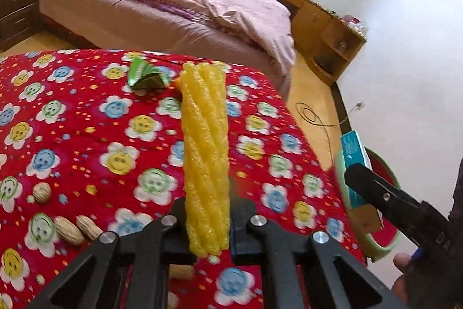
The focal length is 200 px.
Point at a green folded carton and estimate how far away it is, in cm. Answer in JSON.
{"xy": [145, 74], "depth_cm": 24.7}
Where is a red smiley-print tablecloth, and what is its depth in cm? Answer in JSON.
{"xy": [55, 123], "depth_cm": 17.8}
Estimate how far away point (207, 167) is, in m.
0.069
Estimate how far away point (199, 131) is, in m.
0.071
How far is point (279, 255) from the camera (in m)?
0.057
